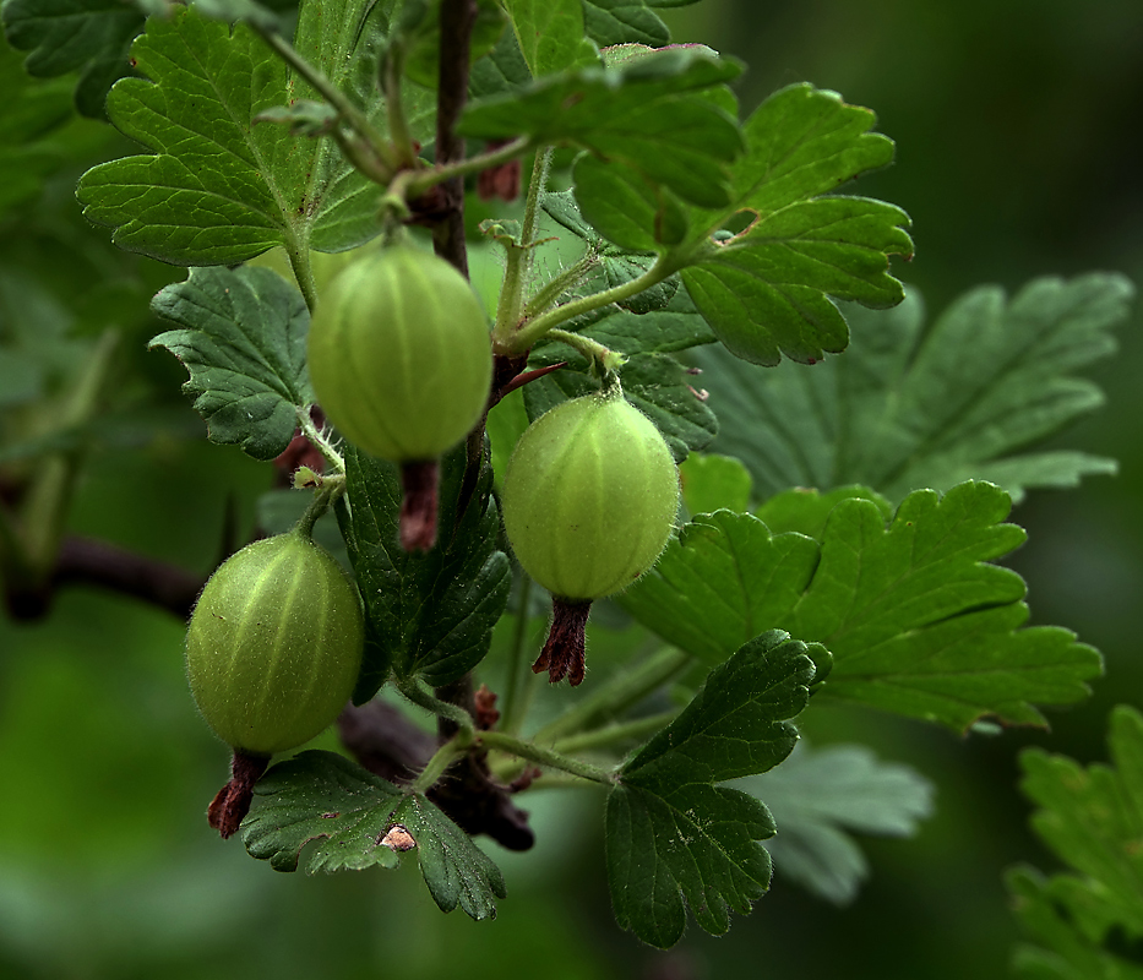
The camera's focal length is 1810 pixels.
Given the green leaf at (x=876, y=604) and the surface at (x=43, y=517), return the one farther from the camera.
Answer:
the surface at (x=43, y=517)
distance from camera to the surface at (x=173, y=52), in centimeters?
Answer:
14.7cm
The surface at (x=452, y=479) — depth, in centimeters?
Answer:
14.2cm
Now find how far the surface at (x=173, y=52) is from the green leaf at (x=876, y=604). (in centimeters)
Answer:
7.6cm
